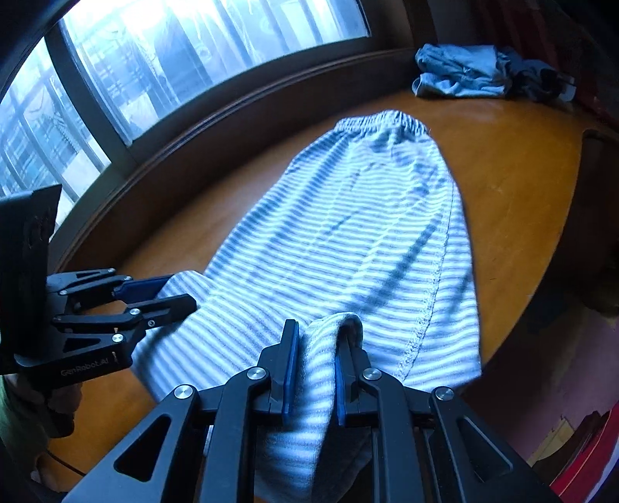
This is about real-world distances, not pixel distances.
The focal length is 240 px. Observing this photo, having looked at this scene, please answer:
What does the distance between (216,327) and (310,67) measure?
0.59 metres

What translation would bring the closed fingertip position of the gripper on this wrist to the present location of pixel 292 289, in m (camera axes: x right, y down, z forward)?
(-0.017, -0.009, 0.087)

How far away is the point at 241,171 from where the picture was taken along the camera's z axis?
0.43m

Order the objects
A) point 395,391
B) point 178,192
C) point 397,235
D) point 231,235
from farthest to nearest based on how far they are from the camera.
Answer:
point 178,192
point 231,235
point 397,235
point 395,391

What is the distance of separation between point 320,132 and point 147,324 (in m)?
0.42

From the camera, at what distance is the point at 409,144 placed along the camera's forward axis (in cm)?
27.1

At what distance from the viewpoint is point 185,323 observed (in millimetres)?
189

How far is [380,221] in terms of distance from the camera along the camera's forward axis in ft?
0.74

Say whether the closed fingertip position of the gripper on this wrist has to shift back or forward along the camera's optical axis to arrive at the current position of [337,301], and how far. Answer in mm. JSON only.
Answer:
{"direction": "forward", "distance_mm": 57}

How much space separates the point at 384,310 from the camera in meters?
0.17

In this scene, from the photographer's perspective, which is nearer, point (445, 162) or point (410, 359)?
point (410, 359)

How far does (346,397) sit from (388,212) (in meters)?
0.20

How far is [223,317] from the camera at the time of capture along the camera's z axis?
0.19m

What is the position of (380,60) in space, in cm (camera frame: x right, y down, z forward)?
(16.9, -47.0, 39.7)

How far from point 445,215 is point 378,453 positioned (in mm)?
208

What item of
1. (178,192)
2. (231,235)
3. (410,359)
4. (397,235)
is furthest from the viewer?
(178,192)

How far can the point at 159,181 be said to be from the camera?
0.39 meters

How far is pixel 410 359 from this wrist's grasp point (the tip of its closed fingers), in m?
0.07

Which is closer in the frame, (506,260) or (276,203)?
(506,260)

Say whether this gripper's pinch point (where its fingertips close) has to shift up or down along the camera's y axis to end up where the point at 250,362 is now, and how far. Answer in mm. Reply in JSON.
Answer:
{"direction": "down", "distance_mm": 34}

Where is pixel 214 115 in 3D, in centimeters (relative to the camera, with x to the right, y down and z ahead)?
(-18.3, -28.1, 37.5)

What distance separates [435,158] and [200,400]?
0.32 meters

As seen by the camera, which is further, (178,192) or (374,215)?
(178,192)

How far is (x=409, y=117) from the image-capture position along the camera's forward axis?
28.2cm

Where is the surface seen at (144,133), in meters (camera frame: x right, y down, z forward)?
(-0.356, -0.271, 0.367)

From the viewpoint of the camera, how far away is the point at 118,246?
16.19 inches

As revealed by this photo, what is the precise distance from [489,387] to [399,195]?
0.20 metres
